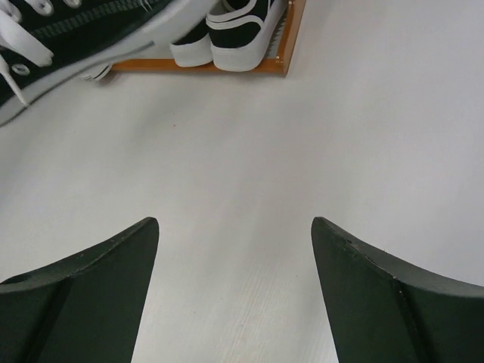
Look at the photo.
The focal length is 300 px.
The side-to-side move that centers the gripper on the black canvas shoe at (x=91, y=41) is 12.2 centimeters left.
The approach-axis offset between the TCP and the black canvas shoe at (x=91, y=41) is 17.1 centimeters.
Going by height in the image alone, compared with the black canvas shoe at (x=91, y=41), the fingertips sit lower.
